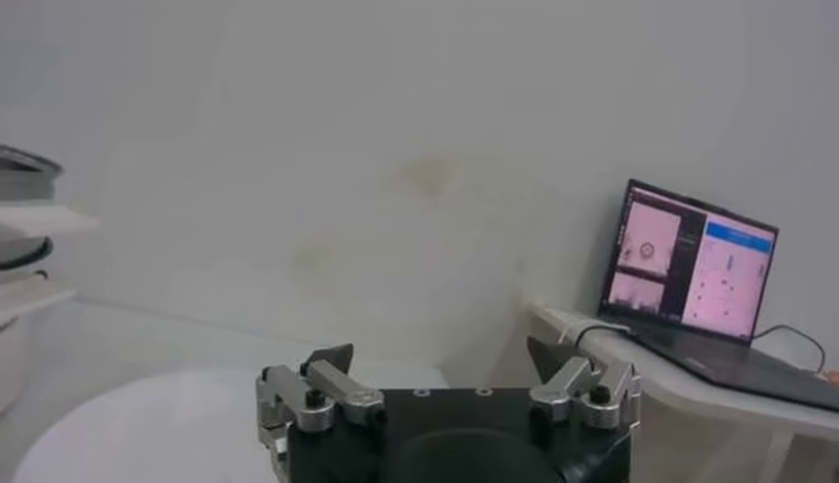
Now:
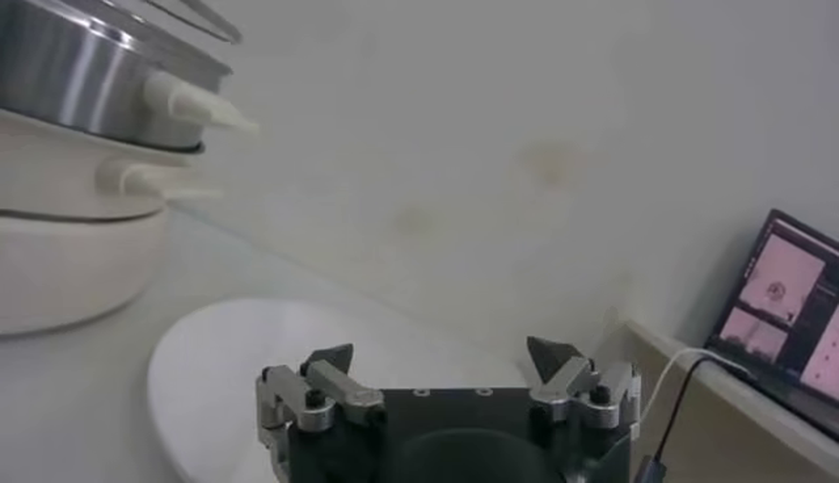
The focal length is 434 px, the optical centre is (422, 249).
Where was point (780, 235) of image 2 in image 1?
[640, 201]
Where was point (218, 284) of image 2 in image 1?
[110, 368]
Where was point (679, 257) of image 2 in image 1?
[563, 237]
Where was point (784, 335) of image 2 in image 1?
[661, 286]
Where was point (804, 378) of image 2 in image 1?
[685, 320]
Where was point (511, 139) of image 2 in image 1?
[386, 162]
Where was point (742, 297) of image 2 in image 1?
[620, 262]
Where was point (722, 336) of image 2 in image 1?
[611, 300]
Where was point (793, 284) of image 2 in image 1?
[659, 241]
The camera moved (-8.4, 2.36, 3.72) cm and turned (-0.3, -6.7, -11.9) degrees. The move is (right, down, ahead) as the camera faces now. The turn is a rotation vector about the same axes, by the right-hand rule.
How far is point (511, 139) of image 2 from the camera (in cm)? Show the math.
Match in image 1: (386, 162)
Lens distortion: small
With the camera's turn undone = (386, 162) rotated by (0.3, 6.7, 11.9) degrees = (455, 159)
Parallax in x = 455 − 511 = -56 px
Pixels from centre = 455 − 422 = 33 px
Depth = (focal length × move right − pixels from centre × move ahead) ÷ parallax = (434 × (-8.4) − 33 × 3.72) ÷ (-56) = (-3645.6 − 122.76) ÷ (-56) = -3768.36 ÷ (-56) = 67.3 cm
